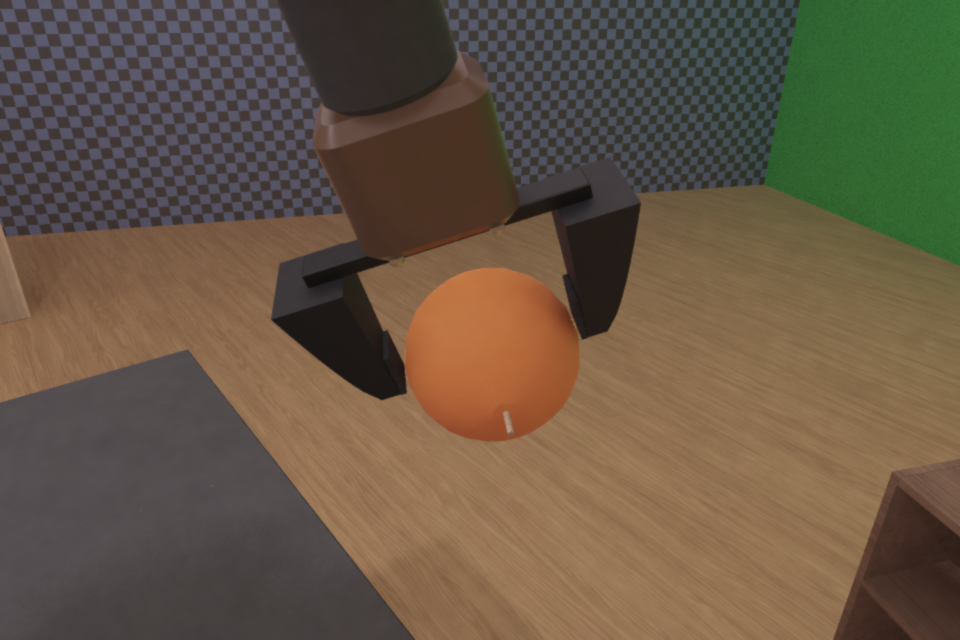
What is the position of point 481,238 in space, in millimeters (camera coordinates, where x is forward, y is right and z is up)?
(3230, 7, 395)

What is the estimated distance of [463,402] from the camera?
246 mm

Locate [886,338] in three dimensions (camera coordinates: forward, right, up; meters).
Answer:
(2.318, 1.413, -0.064)

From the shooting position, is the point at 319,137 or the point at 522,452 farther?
the point at 522,452

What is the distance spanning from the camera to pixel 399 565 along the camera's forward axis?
1.396m

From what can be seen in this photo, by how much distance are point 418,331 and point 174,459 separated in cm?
42.4

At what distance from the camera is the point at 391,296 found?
2616 mm

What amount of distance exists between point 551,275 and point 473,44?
1.367 metres

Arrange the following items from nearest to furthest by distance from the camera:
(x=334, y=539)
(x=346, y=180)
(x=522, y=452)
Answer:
(x=346, y=180), (x=334, y=539), (x=522, y=452)

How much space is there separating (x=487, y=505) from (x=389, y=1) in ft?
4.881

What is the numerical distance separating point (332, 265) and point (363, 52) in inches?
3.03

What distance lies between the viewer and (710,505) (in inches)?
61.52

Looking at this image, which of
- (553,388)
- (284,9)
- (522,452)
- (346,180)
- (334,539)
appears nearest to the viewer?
(284,9)

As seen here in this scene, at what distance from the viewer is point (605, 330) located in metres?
0.256

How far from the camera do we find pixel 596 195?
223 mm

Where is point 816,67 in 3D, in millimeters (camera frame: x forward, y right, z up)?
(3625, 1829, 1373)

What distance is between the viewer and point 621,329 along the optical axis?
2371 millimetres

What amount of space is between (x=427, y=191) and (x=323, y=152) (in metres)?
0.031

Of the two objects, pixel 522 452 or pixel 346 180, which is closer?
pixel 346 180

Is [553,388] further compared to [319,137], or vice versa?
[553,388]

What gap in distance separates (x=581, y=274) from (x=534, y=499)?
55.91 inches

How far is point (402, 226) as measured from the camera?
0.667 ft

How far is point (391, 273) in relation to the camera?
282.8 centimetres
